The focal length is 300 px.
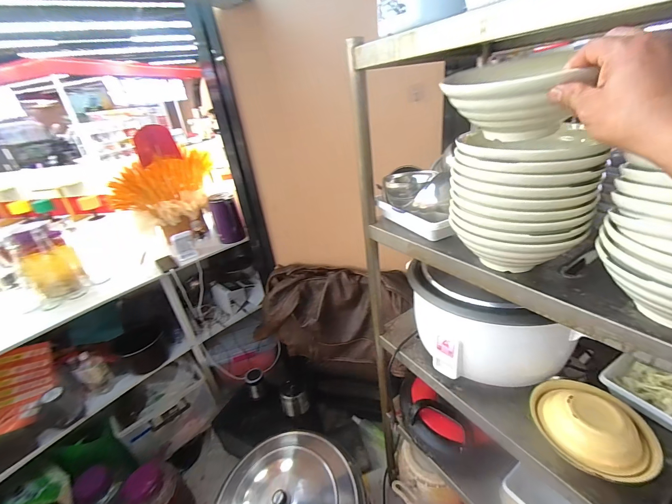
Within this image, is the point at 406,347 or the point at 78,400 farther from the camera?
the point at 78,400

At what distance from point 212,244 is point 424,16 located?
146.3 cm

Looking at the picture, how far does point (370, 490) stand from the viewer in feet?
4.537

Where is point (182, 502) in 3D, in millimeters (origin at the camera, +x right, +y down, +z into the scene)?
(-674, 1098, 1327)

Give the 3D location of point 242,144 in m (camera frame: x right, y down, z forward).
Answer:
(-0.387, -0.443, 1.251)

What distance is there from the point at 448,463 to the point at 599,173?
36.19 inches

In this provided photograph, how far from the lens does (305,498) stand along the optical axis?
0.974 m

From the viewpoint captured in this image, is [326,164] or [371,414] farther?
[371,414]

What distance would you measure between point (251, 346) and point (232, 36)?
1.447m

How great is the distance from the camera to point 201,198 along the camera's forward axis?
149.8 cm

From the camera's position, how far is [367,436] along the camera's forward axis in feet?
5.233

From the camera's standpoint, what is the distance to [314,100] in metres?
1.333

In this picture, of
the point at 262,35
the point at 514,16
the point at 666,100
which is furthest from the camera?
the point at 262,35

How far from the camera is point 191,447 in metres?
1.610

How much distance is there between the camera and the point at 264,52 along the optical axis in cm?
112.9

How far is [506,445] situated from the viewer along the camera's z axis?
734 millimetres

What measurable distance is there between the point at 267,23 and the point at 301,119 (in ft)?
1.187

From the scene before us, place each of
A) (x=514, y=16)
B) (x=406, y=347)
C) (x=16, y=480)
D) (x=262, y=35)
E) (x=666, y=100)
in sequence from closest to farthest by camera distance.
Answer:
(x=666, y=100) < (x=514, y=16) < (x=406, y=347) < (x=262, y=35) < (x=16, y=480)

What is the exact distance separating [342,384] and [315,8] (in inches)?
68.18

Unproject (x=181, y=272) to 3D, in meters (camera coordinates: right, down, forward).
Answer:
(-0.682, 0.090, 1.339)

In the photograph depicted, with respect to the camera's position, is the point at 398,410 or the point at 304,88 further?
the point at 304,88

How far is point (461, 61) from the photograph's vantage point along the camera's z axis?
3.167ft

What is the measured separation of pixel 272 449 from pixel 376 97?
4.388 feet
